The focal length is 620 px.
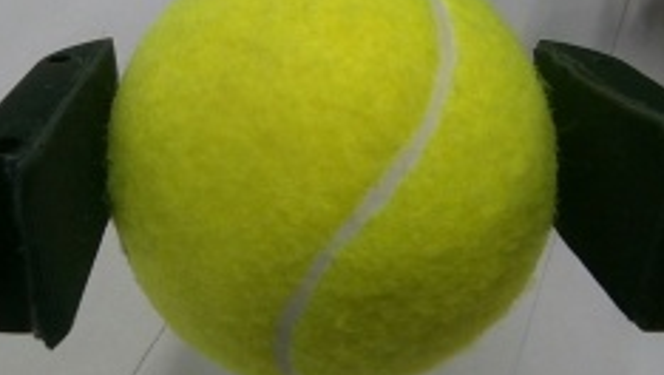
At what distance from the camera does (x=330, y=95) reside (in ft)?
0.246

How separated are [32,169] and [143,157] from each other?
16mm

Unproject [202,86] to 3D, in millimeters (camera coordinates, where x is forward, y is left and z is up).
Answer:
(79, 17, 13)

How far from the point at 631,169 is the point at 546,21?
18.9 centimetres

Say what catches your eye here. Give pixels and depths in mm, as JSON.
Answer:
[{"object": "yellow tennis ball", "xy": [333, 166], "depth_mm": 75}]

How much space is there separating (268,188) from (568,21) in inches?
8.89

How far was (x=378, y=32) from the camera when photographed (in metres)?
0.078

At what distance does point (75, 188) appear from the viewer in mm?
86

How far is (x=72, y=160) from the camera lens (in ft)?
0.276

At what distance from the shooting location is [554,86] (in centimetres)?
10.4

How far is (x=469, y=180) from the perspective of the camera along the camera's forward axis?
7.9cm

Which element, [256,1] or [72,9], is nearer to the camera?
[256,1]

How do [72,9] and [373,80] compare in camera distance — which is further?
[72,9]

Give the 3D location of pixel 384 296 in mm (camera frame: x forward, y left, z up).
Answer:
(80, -6, -14)

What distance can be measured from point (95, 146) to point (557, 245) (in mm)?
163

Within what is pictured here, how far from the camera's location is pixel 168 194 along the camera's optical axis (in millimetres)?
82

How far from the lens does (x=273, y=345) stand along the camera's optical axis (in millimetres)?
85
